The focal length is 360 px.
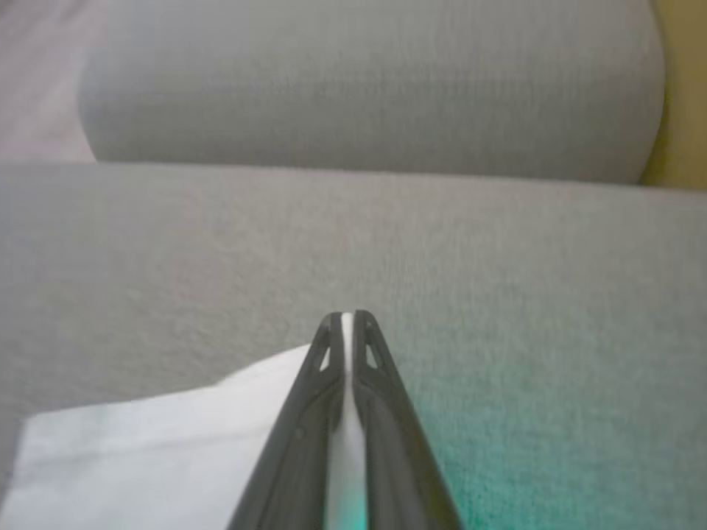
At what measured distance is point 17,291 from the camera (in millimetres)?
172

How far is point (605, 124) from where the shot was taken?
0.274 metres

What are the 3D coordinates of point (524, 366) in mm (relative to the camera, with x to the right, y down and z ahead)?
(56, 33, 118)

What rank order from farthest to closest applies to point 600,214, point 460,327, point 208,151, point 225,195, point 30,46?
point 30,46 → point 208,151 → point 225,195 → point 600,214 → point 460,327

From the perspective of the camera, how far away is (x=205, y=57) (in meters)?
0.321

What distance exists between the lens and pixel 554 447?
10.2 centimetres

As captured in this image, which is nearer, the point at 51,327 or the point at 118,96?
the point at 51,327

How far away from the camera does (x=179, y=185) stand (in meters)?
0.203

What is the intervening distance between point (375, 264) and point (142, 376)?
10.2cm

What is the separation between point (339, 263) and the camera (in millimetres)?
154

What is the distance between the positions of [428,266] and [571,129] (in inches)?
8.21

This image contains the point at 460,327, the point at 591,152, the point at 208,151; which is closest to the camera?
the point at 460,327

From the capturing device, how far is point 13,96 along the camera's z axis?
1102 millimetres

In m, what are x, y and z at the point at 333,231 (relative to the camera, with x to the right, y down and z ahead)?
(-0.009, -0.015, 0.166)

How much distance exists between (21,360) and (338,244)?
0.484ft

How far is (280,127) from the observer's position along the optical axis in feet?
1.070

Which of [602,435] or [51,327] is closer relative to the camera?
[602,435]

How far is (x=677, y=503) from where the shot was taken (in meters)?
0.090

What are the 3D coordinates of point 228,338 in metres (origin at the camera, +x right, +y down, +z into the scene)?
(-0.049, 0.029, 0.138)

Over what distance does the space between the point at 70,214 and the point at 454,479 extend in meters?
0.234

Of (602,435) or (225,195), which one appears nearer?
(602,435)

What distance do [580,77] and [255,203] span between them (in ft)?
0.814

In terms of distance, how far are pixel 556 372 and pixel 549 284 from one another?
0.114 ft
